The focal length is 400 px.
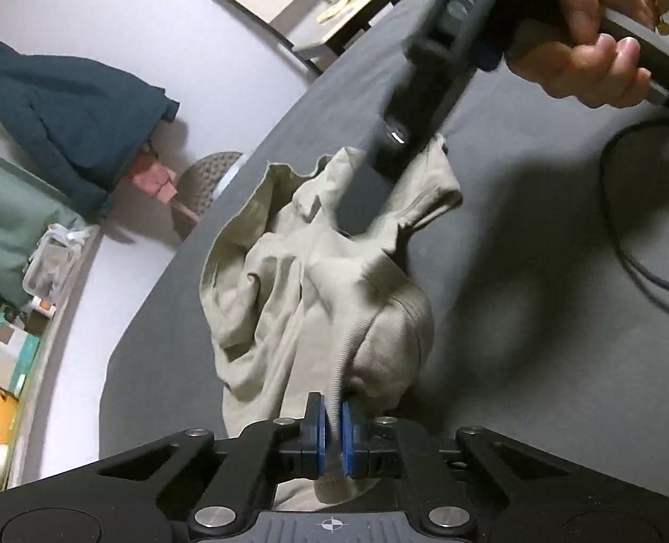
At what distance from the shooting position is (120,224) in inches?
60.42

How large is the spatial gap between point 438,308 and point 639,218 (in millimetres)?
142

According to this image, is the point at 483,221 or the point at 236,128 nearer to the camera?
the point at 483,221

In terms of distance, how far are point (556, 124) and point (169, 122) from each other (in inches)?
63.68

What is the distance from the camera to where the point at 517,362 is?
7.51 inches

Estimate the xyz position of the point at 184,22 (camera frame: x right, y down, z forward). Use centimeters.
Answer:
(-62.5, -108.5, 137.4)

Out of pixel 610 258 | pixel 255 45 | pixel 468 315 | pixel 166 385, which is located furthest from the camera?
pixel 255 45

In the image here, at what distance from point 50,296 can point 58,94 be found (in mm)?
745

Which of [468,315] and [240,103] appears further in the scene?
[240,103]

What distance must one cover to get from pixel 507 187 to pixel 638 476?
0.677ft

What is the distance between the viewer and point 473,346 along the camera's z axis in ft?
0.707

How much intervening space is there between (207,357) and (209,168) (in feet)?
4.810

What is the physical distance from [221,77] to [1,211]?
1058mm

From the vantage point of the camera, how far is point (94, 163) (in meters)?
1.196

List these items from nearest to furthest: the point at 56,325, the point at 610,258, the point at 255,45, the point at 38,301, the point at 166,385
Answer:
the point at 610,258 < the point at 166,385 < the point at 56,325 < the point at 38,301 < the point at 255,45

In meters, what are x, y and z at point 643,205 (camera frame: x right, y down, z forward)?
(0.179, -0.044, 0.177)

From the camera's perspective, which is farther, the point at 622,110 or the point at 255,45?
the point at 255,45

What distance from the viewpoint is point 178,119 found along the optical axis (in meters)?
1.576

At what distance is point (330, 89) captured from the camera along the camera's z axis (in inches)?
24.45

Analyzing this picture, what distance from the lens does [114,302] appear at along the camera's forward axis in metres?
1.044

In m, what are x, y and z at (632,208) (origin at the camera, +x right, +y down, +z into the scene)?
(0.173, -0.042, 0.183)

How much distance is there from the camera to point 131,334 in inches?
28.32

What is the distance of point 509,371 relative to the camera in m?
0.191
